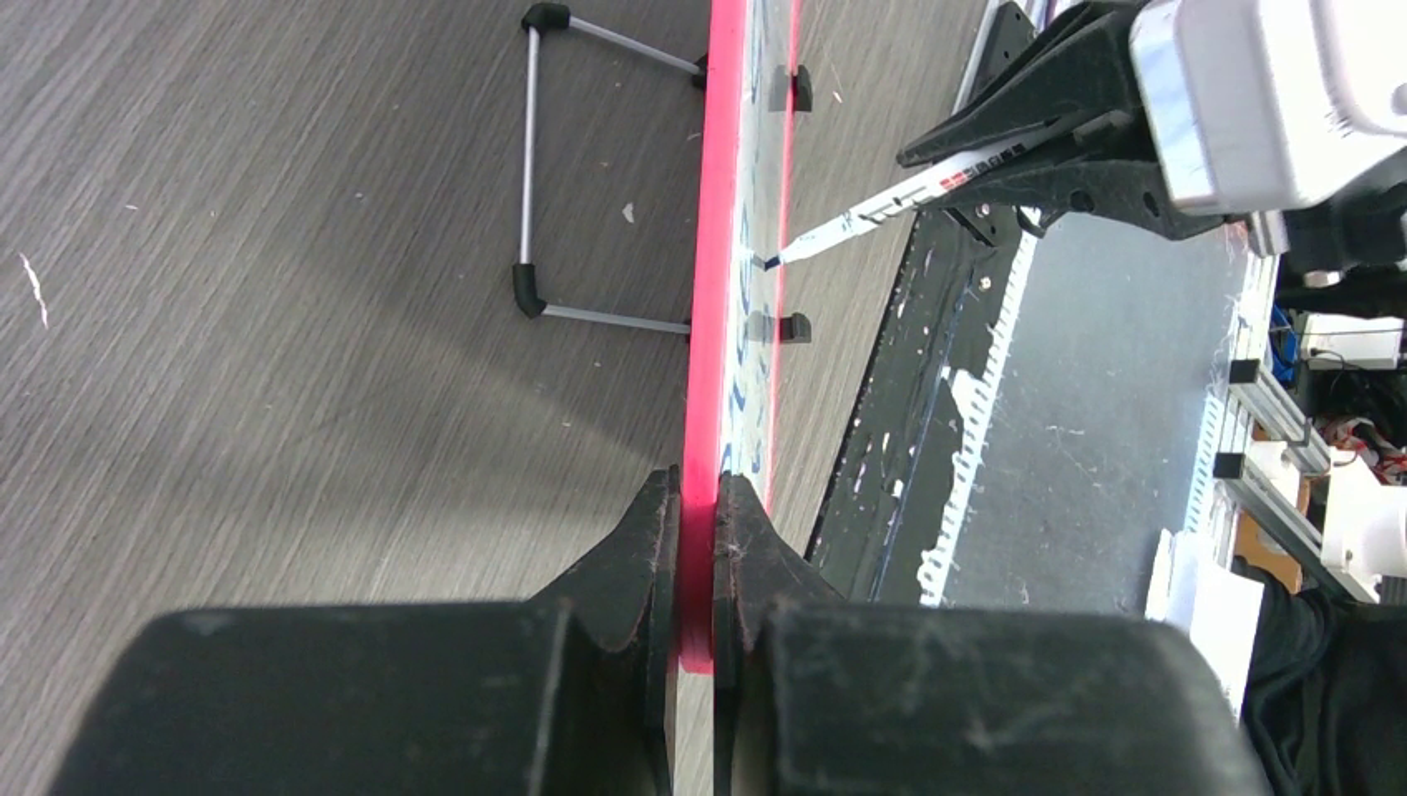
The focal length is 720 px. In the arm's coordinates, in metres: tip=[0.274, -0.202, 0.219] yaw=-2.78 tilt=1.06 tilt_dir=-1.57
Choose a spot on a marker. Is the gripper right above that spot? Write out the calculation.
Marker: at (969, 165)
Where the gripper would land: (452, 473)
Error right in the picture ≈ 0.124 m
Error up in the picture ≈ 0.106 m
Picture right, in the arm's axes = (cos(yaw), sin(yaw)) = (cos(-2.78), sin(-2.78)) = (-0.935, -0.354)
Picture up, in the arm's axes = (-sin(yaw), cos(yaw)) = (0.354, -0.935)
Move = error right × picture right + error up × picture up = 0.124 × (-0.935, -0.354) + 0.106 × (0.354, -0.935) = (-0.078, -0.143) m
Target = tip + move = (0.274, -0.202) + (-0.078, -0.143) = (0.196, -0.345) m
Distance to move = √((-0.078)² + (-0.143)²) = 0.163 m
Lined up (within 0.02 m)? 0.163 ≥ 0.02, so no
